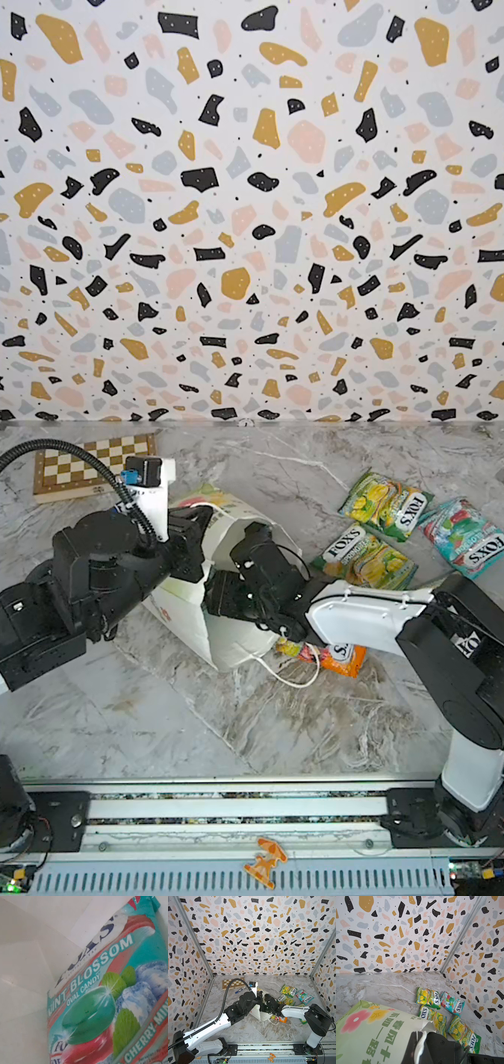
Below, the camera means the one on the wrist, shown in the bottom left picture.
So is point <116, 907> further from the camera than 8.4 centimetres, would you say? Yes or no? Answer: Yes
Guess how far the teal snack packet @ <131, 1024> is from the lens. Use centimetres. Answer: 11.7
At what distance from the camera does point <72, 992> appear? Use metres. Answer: 0.168
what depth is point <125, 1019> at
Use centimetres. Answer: 12.1
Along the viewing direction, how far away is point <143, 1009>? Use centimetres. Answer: 11.4
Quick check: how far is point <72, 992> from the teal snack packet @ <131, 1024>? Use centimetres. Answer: 6.4
